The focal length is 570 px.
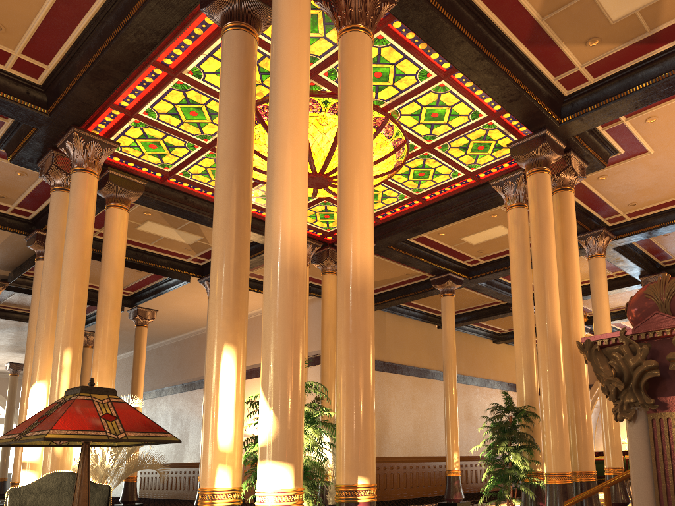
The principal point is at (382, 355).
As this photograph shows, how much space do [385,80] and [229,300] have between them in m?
4.36

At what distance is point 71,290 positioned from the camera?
793 cm

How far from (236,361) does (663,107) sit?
742cm

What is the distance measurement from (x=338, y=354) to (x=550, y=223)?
4756 millimetres

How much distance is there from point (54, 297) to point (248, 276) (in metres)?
4.83

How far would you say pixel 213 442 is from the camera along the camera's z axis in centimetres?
489

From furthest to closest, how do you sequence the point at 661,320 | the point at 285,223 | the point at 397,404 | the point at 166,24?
the point at 397,404
the point at 166,24
the point at 285,223
the point at 661,320

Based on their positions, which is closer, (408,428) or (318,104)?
(318,104)

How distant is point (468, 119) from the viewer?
341 inches

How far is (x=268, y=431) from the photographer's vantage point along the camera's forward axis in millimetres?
4359

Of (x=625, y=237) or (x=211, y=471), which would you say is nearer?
(x=211, y=471)

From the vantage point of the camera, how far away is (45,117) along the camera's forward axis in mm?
7907

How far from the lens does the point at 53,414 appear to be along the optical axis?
4.30 ft

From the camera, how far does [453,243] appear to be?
44.6 feet

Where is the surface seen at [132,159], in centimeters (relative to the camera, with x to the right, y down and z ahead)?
(-420, -325, 953)

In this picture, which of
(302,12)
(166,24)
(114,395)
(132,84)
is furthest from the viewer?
(132,84)

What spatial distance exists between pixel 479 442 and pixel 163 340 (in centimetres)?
1348

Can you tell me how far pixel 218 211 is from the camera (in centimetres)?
531

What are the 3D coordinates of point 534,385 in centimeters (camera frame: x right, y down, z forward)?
(245, 48, 918)

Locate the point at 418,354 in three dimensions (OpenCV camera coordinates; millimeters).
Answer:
(1227, -9, 19743)

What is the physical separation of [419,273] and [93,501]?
1281 centimetres

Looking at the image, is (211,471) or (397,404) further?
(397,404)

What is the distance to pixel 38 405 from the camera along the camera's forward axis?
8.18m
